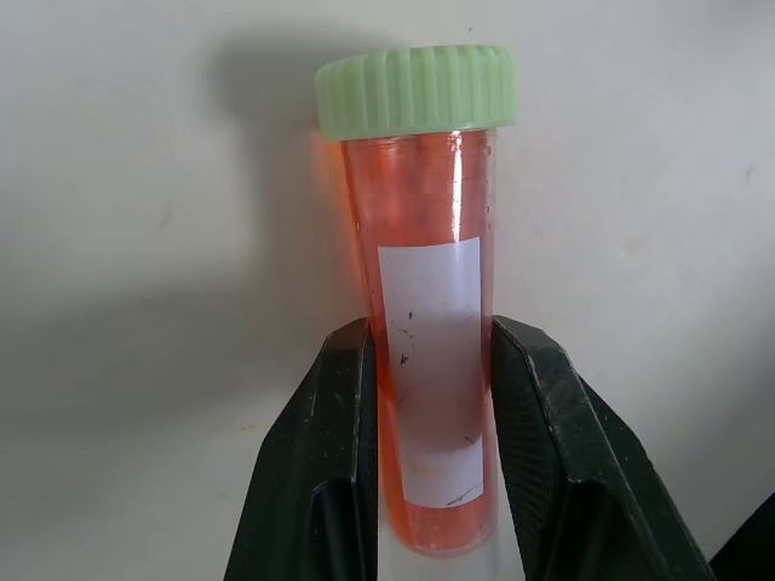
From the test tube at (426,398) to the ribbed matt green cap at (417,88): what is the 3D move in camera-relative left/right, up/down and forward/back? (Unit: metres) A rough figure will do.
=> 0.00 meters left, 0.05 meters up, 0.02 meters back
Picture-wise, is the white paper label up or down from the ribbed matt green cap at (417,88)?
=> down
